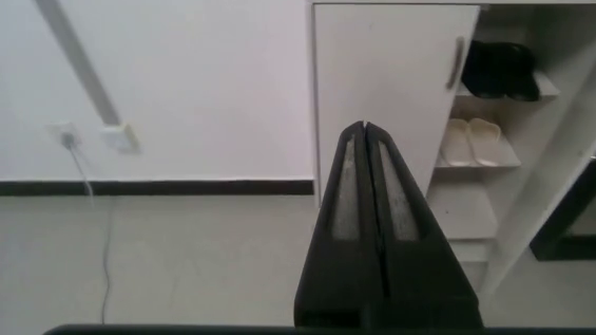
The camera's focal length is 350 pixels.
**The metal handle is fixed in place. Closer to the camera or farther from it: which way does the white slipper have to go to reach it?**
closer

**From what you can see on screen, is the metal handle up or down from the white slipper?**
up

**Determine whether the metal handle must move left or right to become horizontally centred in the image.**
left

